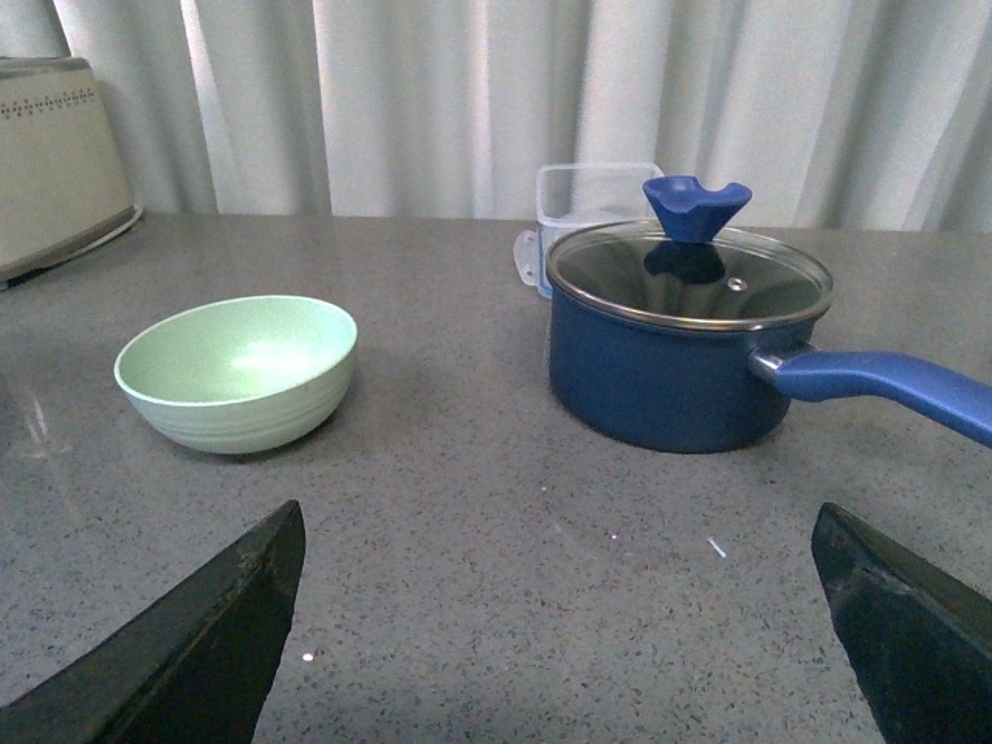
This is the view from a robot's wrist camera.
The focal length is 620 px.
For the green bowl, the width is 12.6cm.
